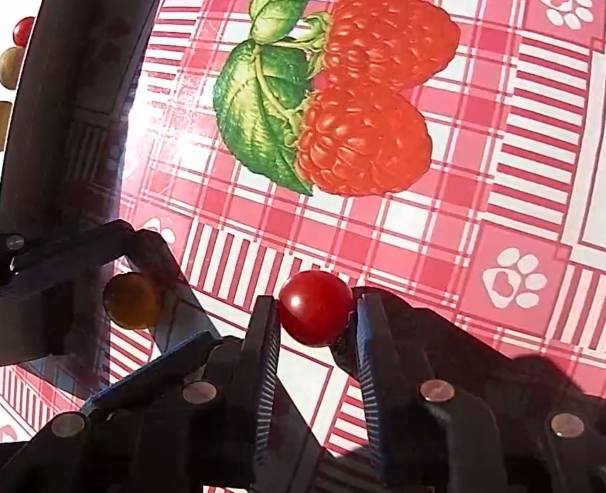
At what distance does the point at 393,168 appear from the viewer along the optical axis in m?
0.13

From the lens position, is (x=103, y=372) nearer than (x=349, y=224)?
No

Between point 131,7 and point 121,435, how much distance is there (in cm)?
18.8

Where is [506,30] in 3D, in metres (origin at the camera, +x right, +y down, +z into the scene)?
(0.068, -0.070, 0.120)

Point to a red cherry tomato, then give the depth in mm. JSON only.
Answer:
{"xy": [315, 307], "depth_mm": 118}

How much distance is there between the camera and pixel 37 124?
0.544 feet

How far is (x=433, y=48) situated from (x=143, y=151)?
0.390 ft

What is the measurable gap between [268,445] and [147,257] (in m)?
0.09

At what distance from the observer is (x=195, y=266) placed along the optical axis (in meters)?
0.16

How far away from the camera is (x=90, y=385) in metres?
0.18

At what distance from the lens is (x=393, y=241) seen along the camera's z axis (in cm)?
13.3

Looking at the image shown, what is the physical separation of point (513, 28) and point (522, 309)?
91mm

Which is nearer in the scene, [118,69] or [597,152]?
[597,152]

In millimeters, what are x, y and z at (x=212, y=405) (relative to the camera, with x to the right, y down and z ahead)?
(-18, 31, 80)

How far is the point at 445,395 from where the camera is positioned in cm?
8.0

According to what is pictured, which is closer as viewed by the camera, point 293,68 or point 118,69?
point 293,68

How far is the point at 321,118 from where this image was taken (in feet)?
0.47

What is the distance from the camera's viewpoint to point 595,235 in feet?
0.36
